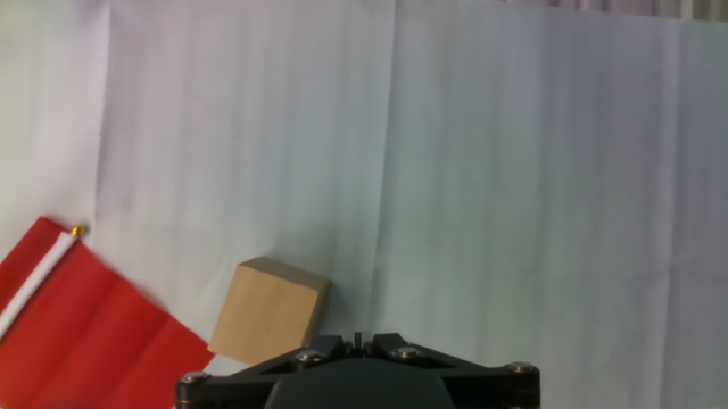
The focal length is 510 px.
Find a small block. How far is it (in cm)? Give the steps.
Location: (270, 311)
Edge pixels: (225, 299), (312, 330)
Apparent span = sqrt((312 - 225)^2 + (330 - 299)^2) = 92 px
Real span ≈ 6.1 cm
Depth = focal length * real span / apparent span = 510 * 6.1 / 92 = 33.8 cm
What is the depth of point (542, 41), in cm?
39.2
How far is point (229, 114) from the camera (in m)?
0.396
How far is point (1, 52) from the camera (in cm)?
39.6
